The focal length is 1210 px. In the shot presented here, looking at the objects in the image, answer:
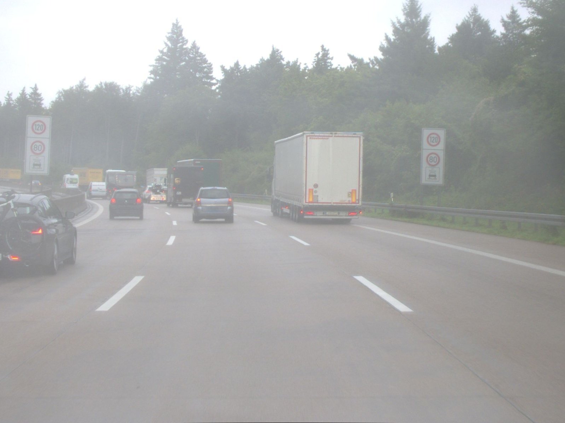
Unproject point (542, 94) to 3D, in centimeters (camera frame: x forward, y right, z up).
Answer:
(6016, 1293, 576)

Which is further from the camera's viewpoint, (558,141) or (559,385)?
(558,141)

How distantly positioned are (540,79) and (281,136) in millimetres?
17525

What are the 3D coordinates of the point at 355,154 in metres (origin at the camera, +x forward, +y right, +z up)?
(50.88, 3.05, 2.40)

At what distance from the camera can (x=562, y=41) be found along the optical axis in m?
45.7

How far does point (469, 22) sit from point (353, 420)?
55.3 metres

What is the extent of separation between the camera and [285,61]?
50.6m

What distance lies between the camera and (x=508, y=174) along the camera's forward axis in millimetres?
61814

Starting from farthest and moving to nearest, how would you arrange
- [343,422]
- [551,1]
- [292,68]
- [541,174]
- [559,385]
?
[541,174] > [292,68] > [551,1] > [559,385] > [343,422]

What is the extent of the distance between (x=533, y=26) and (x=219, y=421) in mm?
43052

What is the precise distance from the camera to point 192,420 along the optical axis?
8070 millimetres

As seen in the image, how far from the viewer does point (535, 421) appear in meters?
7.86

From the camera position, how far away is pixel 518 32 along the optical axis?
6079cm

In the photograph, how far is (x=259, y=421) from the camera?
810 centimetres

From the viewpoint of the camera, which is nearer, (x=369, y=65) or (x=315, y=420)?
(x=315, y=420)

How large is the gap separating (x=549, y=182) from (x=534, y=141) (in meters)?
8.66

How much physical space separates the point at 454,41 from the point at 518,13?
3.48m

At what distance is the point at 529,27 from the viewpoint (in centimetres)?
4907

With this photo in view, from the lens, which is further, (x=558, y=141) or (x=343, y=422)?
(x=558, y=141)

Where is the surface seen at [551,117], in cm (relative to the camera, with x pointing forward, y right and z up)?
(5258, 1169, 404)

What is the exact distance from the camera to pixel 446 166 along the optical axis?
2447 inches

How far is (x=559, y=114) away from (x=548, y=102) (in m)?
2.61

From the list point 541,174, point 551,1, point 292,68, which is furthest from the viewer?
point 541,174
